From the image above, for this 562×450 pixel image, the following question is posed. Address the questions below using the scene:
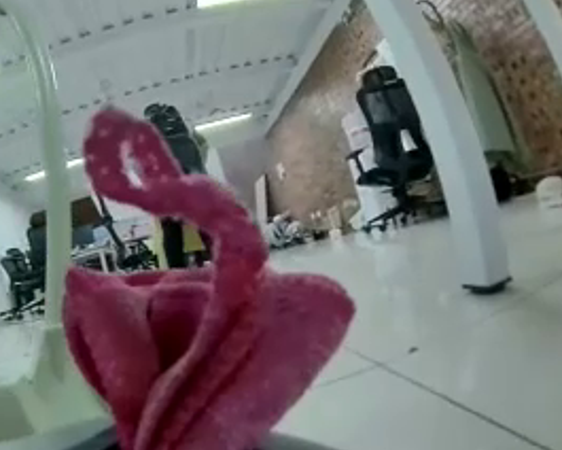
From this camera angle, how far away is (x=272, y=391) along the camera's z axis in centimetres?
7.4

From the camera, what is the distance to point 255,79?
5.597m

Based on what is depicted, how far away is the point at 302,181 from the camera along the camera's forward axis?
6229 mm

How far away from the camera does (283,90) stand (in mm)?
5996

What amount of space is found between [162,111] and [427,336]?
2448 millimetres

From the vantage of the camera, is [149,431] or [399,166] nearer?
[149,431]

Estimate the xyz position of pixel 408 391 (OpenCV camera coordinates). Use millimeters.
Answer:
(110, 129, 250)

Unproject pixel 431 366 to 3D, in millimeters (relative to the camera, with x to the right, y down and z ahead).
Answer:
(141, 120, 281)

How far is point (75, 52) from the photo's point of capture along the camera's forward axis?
113.78 inches

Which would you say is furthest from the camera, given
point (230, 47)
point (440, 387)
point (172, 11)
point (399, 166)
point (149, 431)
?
point (230, 47)

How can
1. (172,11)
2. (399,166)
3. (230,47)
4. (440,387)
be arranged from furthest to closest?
(230,47) > (172,11) > (399,166) > (440,387)

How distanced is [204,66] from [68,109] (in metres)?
2.223

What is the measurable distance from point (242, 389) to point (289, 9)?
16.008 ft

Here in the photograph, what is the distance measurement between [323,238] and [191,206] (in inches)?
182.47

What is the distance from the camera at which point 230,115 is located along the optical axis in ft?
20.753

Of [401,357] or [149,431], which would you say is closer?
[149,431]

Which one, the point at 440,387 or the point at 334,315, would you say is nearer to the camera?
the point at 334,315

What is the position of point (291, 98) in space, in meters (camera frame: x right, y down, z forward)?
(0.262, -2.221, 5.749)

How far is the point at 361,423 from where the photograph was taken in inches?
8.66

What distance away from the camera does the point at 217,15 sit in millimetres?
3443

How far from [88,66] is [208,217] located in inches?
180.87

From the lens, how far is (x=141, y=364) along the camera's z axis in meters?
0.067

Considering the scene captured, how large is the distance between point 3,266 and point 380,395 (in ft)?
19.145
